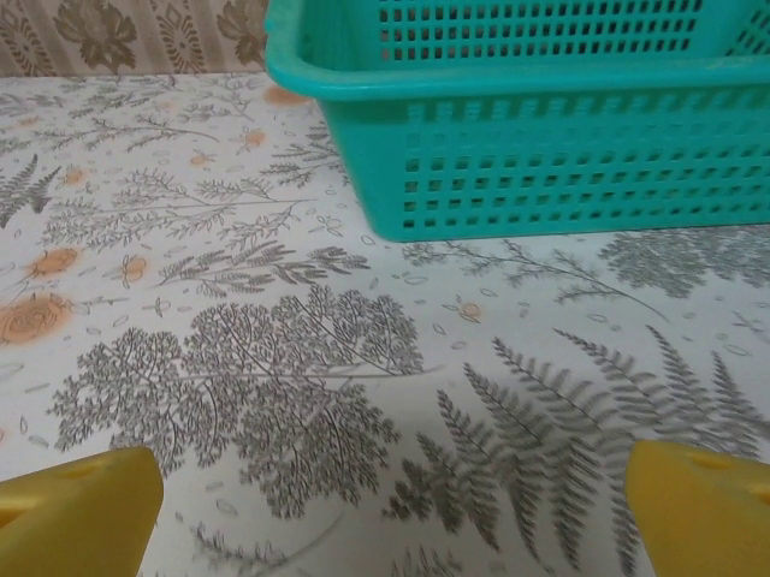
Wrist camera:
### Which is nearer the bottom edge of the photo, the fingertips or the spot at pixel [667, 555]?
The spot at pixel [667, 555]

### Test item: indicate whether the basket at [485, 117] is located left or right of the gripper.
Right

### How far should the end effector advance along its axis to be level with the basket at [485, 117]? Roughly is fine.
0.12 m

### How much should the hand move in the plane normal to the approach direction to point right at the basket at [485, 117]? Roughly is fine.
0.04 m to the right and 0.06 m up

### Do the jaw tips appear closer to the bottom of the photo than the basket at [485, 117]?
Yes

